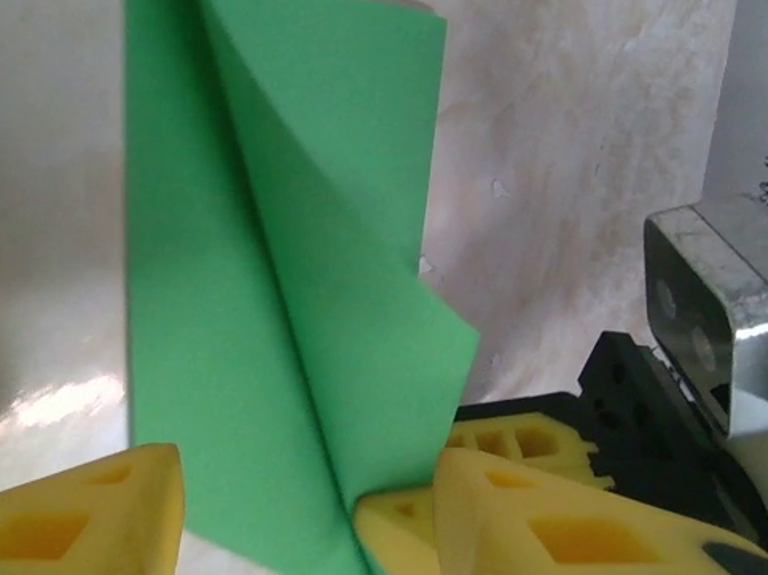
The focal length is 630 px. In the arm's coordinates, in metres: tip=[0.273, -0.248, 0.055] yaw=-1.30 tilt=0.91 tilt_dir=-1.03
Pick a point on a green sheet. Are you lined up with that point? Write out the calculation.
Green sheet: pixel (298, 362)
Going straight down, the gripper lands at: (139, 395)
Error right in the image ≈ 0.045 m
Error up in the image ≈ -0.008 m (as if seen from straight overhead; perspective puts the point's pixel above the landing spot)
Image right, in the arm's axes = (cos(yaw), sin(yaw)) = (cos(-1.30), sin(-1.30)) = (0.267, -0.964)
Image up, in the arm's axes = (-sin(yaw), cos(yaw)) = (0.964, 0.267)
Move = error right × image right + error up × image up = 0.045 × (0.267, -0.964) + (-0.008) × (0.964, 0.267) = (0.004, -0.046) m
Target = tip + move = (0.273, -0.248) + (0.004, -0.046) = (0.277, -0.294) m
Distance to move = √(0.004² + (-0.046)²) = 0.046 m
Lined up (within 0.02 m)? 0.046 ≥ 0.02, so no
